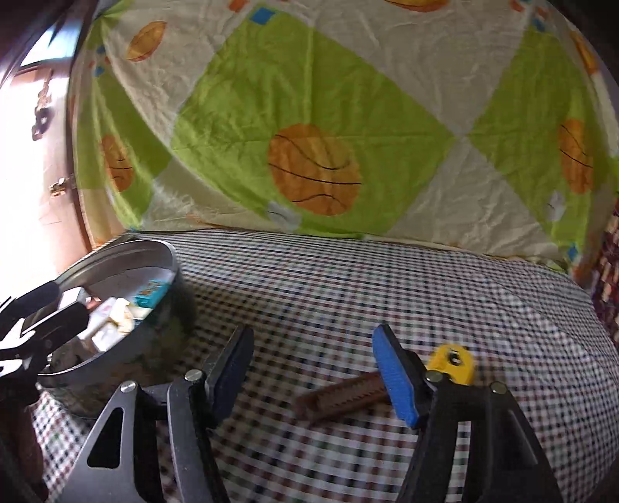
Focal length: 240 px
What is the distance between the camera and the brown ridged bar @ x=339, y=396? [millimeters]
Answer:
Estimated at 159 mm.
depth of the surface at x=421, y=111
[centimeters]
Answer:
Estimated at 27.5 cm.
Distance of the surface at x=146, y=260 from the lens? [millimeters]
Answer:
It's roughly 308 mm from the lens.
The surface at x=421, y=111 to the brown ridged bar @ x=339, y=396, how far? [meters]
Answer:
Approximately 0.379 m.
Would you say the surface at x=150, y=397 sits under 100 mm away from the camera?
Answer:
yes
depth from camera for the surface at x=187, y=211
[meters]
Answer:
It's roughly 0.463 m from the lens.
